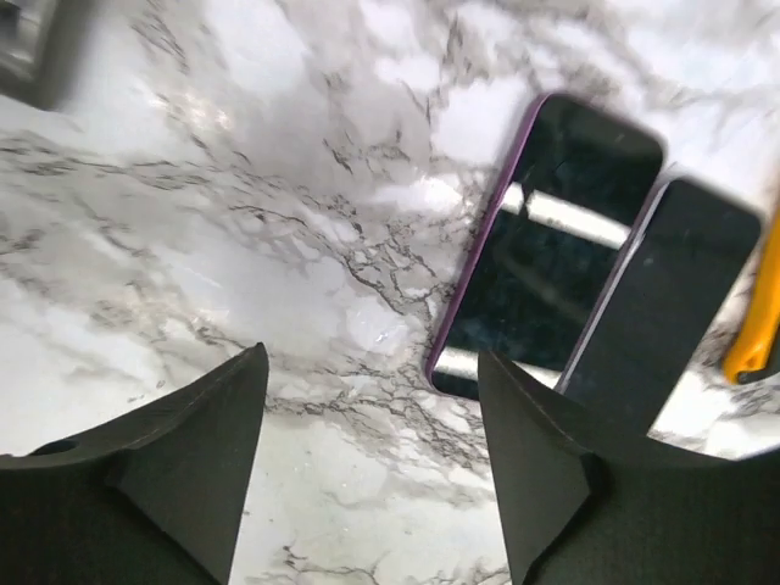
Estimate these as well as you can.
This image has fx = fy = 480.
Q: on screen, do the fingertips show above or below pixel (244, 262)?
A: below
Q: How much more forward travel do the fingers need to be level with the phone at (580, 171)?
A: 100 mm
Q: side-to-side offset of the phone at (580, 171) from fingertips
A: right by 91 mm
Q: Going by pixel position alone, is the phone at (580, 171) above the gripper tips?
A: yes
